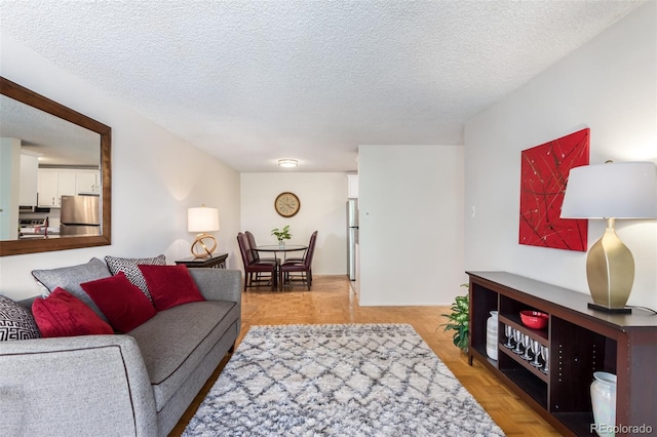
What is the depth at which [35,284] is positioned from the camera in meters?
2.04

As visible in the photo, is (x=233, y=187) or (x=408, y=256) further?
(x=233, y=187)

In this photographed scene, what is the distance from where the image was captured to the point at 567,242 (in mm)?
2117

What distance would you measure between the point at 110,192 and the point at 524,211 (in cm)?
328

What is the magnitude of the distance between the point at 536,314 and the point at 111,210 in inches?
128

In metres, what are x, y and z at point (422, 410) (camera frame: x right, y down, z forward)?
(0.56, 1.14, 2.00)

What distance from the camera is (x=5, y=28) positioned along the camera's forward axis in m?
1.82

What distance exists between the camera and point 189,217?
4047 mm

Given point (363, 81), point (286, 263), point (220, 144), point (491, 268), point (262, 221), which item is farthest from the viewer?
point (262, 221)

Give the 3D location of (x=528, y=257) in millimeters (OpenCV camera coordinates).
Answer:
(1501, 297, 2533)

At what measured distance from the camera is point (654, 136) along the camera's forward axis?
1.59 meters

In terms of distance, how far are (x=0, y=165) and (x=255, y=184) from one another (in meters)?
5.33

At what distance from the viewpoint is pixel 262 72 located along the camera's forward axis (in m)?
2.35

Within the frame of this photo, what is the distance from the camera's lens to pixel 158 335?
196cm

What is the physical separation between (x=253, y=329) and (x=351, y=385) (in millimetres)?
1520

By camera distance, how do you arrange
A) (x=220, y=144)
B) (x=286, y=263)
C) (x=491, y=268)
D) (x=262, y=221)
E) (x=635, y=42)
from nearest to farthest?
(x=635, y=42) → (x=491, y=268) → (x=220, y=144) → (x=286, y=263) → (x=262, y=221)

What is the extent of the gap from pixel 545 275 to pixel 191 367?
92.6 inches

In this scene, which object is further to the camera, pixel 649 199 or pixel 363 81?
pixel 363 81

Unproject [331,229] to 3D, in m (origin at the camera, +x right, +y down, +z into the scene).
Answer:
(0.05, 0.23, 7.16)

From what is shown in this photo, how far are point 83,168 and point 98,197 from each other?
0.24 m

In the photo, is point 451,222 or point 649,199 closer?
point 649,199

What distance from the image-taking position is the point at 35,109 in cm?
206

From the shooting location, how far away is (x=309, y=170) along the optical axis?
271 inches
